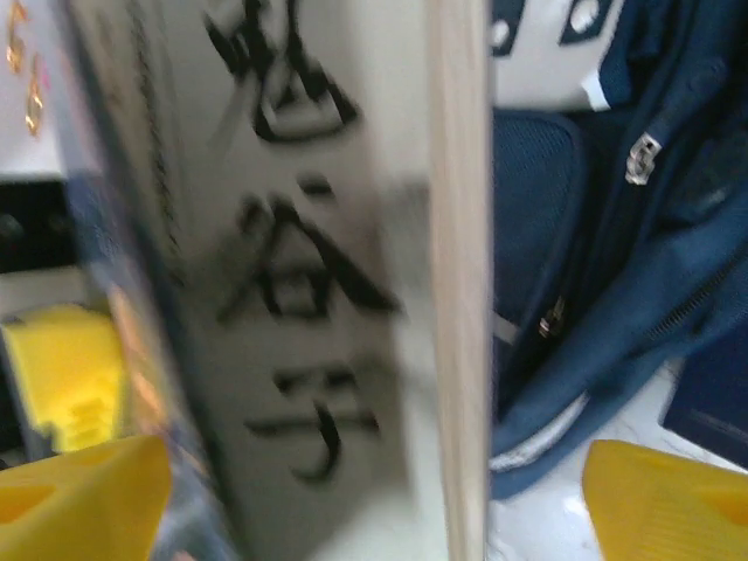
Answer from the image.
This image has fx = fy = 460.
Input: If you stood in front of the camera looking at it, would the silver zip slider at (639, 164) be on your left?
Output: yes
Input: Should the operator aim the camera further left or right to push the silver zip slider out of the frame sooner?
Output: left
